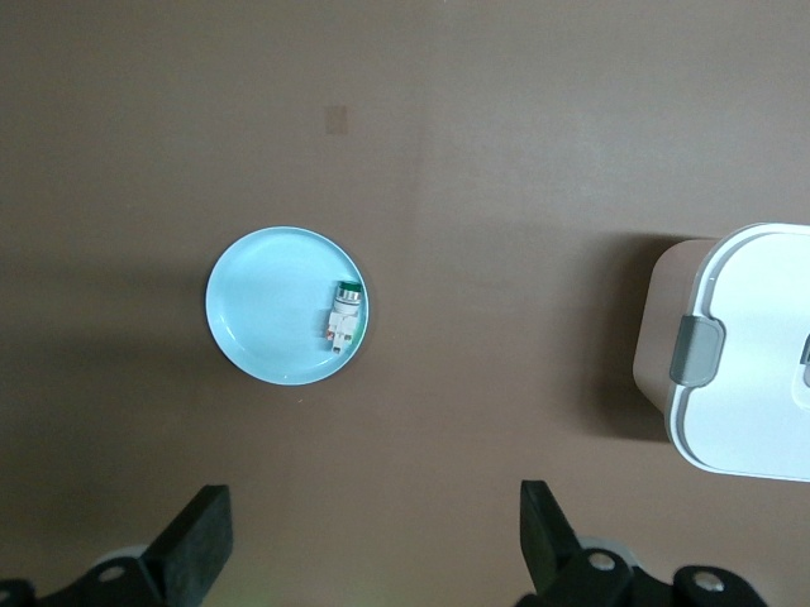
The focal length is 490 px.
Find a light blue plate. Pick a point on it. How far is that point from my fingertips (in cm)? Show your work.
Where the fingertips would meet: pixel (378, 493), depth ≈ 16.4 cm
Light blue plate: pixel (274, 281), depth ≈ 56.7 cm
Ahead = object depth − fingertip depth = 56.7 − 16.4 = 40.3 cm
Right of the fingertips ≈ -14.6 cm
Down from the fingertips ≈ -9.4 cm
Distance = √(ahead² + right² + down²) = √(40.3² + (-14.6)² + (-9.4)²) = 43.9 cm
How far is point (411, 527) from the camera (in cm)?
63.8
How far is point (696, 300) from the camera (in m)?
0.436
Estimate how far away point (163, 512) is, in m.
0.627
